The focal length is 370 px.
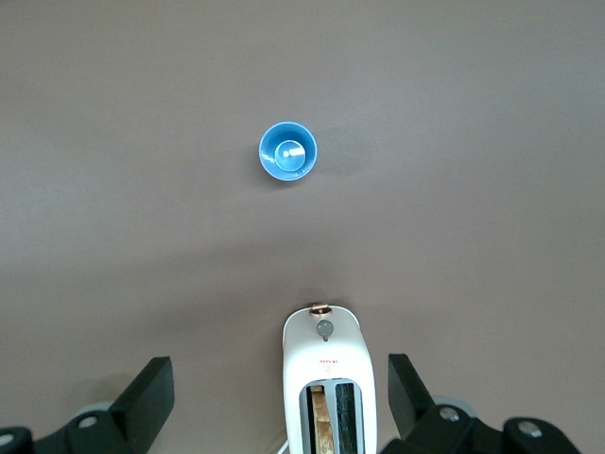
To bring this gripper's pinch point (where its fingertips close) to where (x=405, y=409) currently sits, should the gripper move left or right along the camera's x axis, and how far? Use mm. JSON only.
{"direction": "right", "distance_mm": 46}

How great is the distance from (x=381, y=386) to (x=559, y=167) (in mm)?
499

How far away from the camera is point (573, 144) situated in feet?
2.026

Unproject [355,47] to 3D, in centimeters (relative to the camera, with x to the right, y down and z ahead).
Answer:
(8.3, -29.5, 59.5)

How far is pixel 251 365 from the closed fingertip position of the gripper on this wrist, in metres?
0.551

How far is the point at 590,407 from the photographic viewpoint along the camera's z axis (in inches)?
26.94

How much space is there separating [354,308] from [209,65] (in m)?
0.483

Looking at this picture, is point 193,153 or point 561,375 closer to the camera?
point 193,153

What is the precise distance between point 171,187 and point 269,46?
28.6 cm

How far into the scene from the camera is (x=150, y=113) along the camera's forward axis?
0.609 metres

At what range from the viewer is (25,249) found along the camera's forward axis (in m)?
0.640

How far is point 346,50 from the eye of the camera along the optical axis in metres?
0.596

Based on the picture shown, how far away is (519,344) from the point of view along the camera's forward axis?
2.192 ft

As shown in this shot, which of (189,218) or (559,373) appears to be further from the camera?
(559,373)

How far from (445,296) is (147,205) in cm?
54.9

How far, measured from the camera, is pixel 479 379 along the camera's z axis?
0.678 meters

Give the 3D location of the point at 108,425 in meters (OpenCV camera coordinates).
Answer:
(-0.057, 0.057, 0.105)

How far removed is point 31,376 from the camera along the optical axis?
2.214 feet

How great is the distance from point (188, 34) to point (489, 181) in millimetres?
559

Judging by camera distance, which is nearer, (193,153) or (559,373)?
(193,153)

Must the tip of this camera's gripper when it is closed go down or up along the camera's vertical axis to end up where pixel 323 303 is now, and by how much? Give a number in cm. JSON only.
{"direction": "down", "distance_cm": 7.4}

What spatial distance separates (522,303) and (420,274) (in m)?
0.196

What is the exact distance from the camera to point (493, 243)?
0.642 meters

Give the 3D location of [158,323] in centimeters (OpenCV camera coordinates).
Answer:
(-26.6, 17.1, 66.0)

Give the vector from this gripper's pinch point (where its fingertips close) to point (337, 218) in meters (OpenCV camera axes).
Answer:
(0.068, -0.078, 0.471)
